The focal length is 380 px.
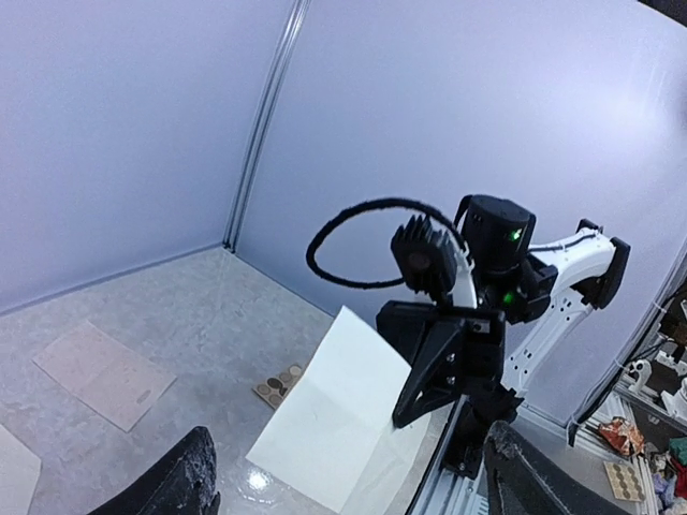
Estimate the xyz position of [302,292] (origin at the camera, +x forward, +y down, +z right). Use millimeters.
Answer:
(998, 90, -113)

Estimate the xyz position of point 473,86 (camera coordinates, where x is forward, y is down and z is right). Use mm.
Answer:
(691, -351, 263)

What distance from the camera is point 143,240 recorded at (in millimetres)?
772

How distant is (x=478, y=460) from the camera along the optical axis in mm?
576

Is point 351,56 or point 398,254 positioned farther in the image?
point 351,56

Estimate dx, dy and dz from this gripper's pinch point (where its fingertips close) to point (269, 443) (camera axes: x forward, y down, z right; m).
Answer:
(0.075, 0.040, -0.038)

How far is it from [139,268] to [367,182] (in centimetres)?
55.7

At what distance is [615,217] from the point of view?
616 millimetres

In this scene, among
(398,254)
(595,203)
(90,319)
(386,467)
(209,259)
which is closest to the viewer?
(386,467)

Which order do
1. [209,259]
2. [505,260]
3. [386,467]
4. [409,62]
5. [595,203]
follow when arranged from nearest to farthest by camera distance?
[386,467]
[505,260]
[595,203]
[409,62]
[209,259]

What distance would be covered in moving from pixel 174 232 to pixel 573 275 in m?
0.824

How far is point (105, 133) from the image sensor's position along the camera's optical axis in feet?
1.861

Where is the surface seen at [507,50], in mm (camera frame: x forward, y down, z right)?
(640, -418, 328)

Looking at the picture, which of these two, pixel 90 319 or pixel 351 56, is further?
pixel 351 56

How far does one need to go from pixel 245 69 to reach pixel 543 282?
2.555 ft

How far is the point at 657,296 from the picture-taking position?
1.947 feet

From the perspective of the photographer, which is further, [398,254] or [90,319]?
[90,319]

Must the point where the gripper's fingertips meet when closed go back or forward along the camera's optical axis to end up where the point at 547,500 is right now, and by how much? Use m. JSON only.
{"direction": "back", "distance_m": 0.038}

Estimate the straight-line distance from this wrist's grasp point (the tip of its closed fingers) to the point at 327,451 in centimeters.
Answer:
10.4

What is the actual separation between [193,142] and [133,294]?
354mm

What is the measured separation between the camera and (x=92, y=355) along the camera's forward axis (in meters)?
0.507

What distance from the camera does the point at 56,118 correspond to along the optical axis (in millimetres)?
464

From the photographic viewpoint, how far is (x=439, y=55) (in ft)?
2.312

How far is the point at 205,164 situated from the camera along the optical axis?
841 mm

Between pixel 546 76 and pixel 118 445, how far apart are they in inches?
37.50

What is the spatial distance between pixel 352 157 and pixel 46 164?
0.637 m

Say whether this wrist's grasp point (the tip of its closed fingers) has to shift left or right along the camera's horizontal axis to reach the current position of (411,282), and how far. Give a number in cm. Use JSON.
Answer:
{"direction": "right", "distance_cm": 4.5}
